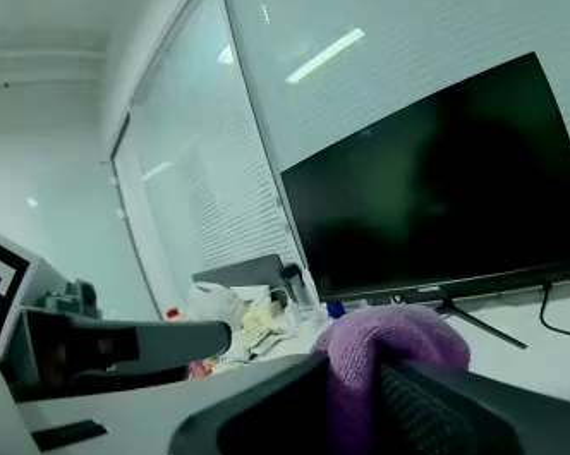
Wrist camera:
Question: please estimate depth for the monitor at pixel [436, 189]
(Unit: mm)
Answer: approximately 409mm

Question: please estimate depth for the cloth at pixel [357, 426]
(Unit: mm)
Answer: approximately 91mm

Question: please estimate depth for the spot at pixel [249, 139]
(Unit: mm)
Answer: approximately 979mm

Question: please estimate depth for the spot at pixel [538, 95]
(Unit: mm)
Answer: approximately 251mm

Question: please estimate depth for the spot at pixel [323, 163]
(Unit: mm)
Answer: approximately 586mm

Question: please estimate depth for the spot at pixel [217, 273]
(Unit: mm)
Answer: approximately 1289mm

